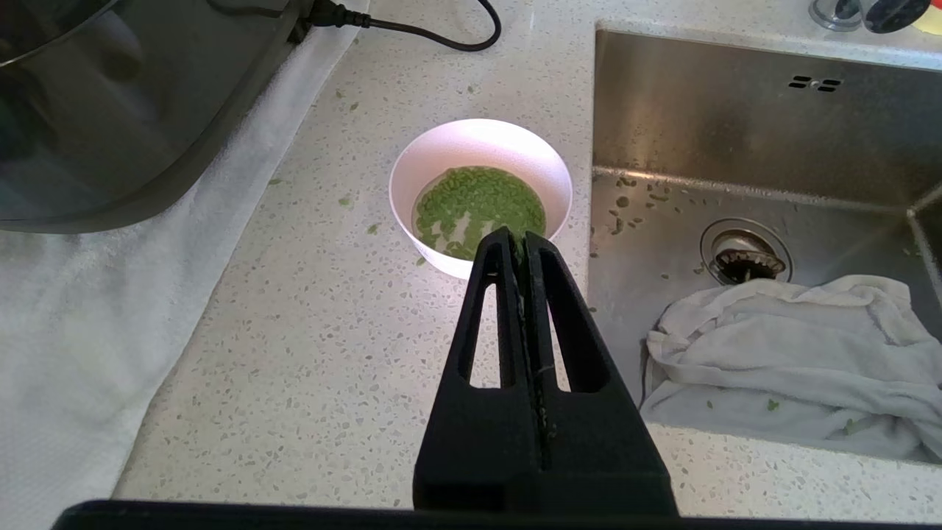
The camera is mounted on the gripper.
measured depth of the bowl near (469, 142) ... 33.9 cm.
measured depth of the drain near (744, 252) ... 60.4 cm.
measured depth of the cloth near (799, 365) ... 52.8 cm.
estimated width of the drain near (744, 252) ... 11.6 cm.
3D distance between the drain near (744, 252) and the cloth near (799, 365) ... 15.1 cm.
